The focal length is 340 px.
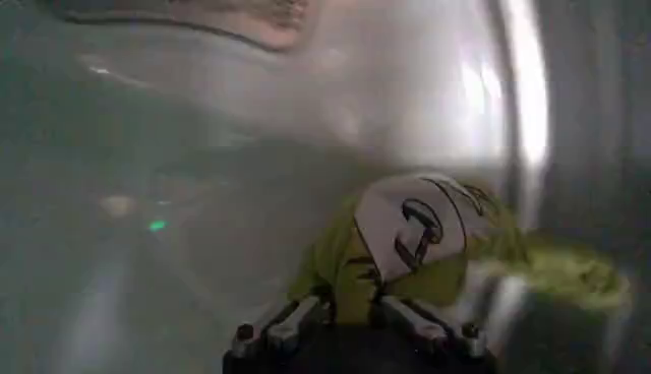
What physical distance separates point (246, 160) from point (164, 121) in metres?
0.05

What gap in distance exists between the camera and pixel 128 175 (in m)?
0.18

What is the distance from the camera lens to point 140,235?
0.588 ft

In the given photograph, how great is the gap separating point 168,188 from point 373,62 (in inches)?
5.39

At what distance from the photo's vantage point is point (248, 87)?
185 mm

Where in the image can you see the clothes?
[407, 244]

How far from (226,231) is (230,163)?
3.8cm

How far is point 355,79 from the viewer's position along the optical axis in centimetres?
19.7

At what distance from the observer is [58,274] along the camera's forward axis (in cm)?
17.1

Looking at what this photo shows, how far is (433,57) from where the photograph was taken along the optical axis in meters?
0.20

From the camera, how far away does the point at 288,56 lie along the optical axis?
0.613 feet

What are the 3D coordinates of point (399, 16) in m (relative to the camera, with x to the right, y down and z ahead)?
(0.044, -0.098, 0.192)

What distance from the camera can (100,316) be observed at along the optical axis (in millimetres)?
174

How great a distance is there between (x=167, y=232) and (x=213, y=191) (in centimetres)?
3.3

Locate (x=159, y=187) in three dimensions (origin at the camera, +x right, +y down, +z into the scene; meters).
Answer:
(-0.089, 0.000, 0.181)
